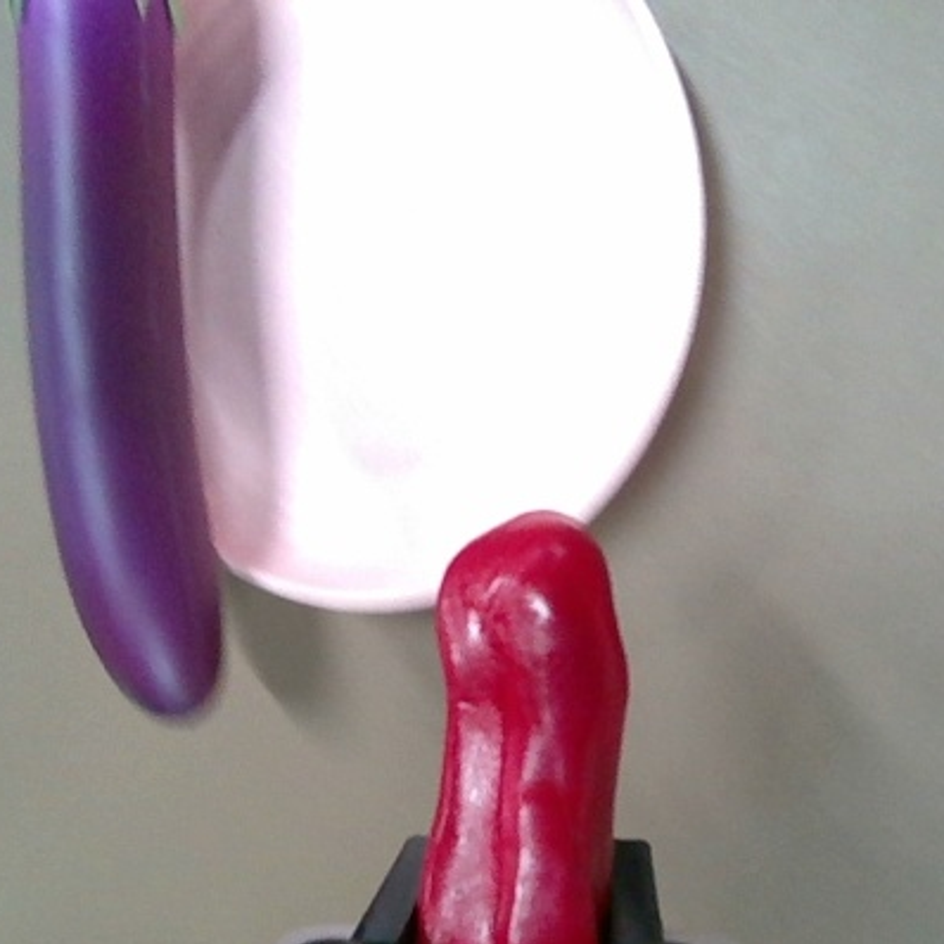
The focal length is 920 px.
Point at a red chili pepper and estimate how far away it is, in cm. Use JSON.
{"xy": [520, 805], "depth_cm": 12.6}
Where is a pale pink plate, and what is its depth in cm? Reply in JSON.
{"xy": [456, 288], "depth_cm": 26.0}
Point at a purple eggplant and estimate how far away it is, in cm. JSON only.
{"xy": [112, 356], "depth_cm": 23.6}
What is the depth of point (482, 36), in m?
0.244
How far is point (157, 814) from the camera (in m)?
0.336
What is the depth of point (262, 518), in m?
0.277
